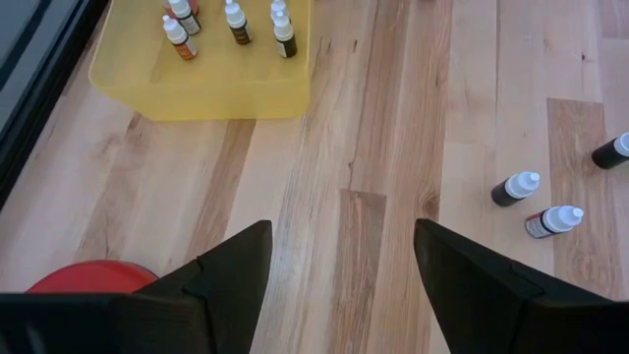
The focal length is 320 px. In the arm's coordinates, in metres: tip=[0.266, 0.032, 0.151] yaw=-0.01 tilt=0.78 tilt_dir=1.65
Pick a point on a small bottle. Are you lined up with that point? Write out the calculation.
Small bottle: pixel (553, 221)
Going straight down, the gripper lands at: (347, 286)
Offset right in the picture ~ 0.145 m
Offset up in the picture ~ 0.036 m
Picture right, in the arm's axes = (cos(yaw), sin(yaw)) = (cos(-0.01), sin(-0.01)) = (1.000, -0.010)
Picture up, in the arm's axes = (-sin(yaw), cos(yaw)) = (0.010, 1.000)
Move = offset right * picture right + offset up * picture up = 0.145 * (1.000, -0.010) + 0.036 * (0.010, 1.000) = (0.145, 0.035) m
Target = tip + move = (0.266, 0.032) + (0.145, 0.035) = (0.411, 0.067) m
Distance to move = sqrt(0.145**2 + 0.035**2) = 0.149 m
Lined up (within 0.02 m)? 0.149 >= 0.02, so no
